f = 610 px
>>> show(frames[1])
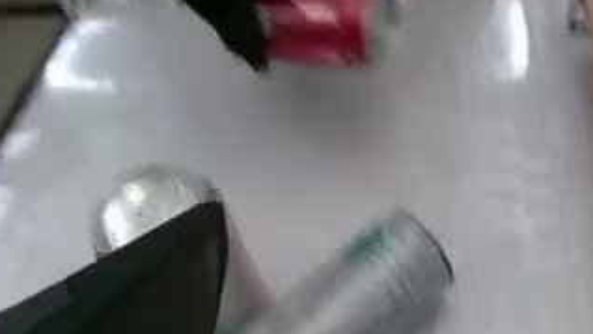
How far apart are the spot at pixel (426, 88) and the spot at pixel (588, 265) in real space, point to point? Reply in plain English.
It comes to 18.5 cm.
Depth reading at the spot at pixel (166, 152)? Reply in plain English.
About 48.1 cm from the camera.
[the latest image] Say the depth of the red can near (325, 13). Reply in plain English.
Somewhere near 34.6 cm.
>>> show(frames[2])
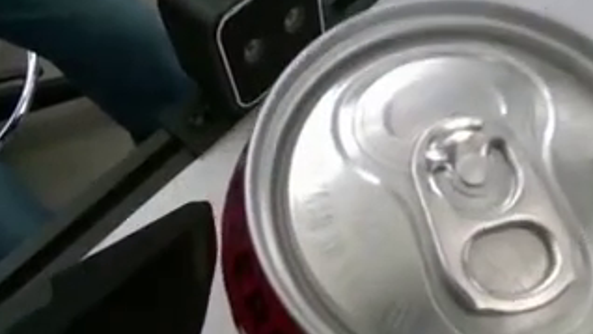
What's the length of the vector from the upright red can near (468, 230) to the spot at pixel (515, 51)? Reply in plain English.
They're about 3.0 cm apart.
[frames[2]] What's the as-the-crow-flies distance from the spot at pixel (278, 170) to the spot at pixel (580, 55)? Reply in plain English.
roughly 4.7 cm
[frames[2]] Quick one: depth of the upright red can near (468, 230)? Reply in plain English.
The upright red can near (468, 230) sits about 7.7 cm away.
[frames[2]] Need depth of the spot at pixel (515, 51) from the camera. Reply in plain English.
Depth: 8.7 cm.
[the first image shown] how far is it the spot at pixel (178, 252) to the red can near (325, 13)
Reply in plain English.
Close to 28.2 cm.
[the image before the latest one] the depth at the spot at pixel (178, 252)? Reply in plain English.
8.4 cm or so.
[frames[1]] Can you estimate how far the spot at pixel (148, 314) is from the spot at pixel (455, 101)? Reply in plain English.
Roughly 41.4 cm in a straight line.
